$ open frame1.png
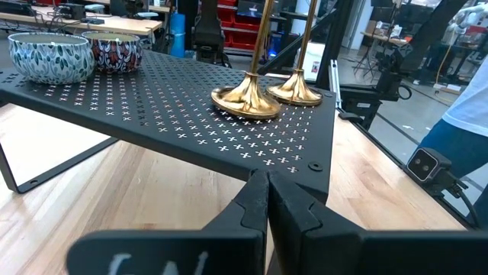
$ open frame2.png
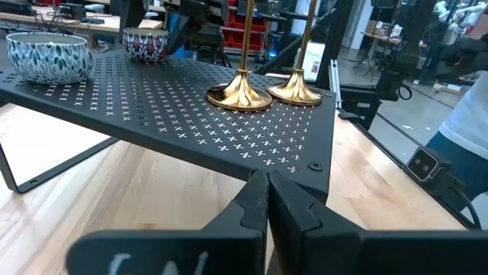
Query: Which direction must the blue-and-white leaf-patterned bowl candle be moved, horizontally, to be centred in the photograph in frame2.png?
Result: right
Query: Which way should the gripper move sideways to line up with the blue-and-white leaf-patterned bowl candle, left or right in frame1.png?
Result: left
